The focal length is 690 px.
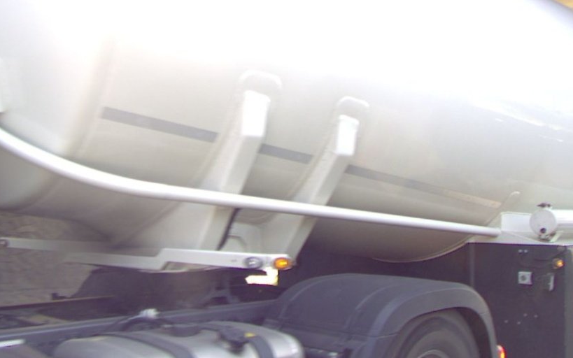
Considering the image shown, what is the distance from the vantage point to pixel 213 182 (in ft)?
10.2

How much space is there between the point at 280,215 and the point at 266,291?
4.07 feet

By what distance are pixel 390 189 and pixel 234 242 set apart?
3.40 feet

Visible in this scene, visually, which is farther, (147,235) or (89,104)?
(147,235)

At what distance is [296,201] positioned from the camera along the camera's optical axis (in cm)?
349

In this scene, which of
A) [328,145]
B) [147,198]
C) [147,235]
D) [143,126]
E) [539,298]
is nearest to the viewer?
[143,126]

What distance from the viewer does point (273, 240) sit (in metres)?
3.62

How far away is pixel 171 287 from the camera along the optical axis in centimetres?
447

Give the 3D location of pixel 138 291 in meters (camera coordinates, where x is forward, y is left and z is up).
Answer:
(4.83, 1.05, -0.77)

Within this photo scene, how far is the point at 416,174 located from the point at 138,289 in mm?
2071

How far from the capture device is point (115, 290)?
4918 mm

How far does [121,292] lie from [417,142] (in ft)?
7.76

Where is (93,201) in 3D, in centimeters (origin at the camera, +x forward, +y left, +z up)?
(338, 97, -11)

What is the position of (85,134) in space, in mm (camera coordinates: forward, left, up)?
(3110, 924, 198)

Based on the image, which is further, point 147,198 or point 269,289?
point 269,289

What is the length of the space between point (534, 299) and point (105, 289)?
3.00 m

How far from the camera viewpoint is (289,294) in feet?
16.7

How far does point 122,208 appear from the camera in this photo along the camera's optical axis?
3377 millimetres

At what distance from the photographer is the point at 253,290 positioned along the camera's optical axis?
4.90 metres

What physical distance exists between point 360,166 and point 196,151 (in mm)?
1056

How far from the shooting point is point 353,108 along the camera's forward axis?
143 inches

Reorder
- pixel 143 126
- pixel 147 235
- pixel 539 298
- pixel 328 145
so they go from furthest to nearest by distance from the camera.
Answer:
pixel 539 298
pixel 147 235
pixel 328 145
pixel 143 126

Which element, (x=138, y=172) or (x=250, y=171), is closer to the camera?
(x=138, y=172)
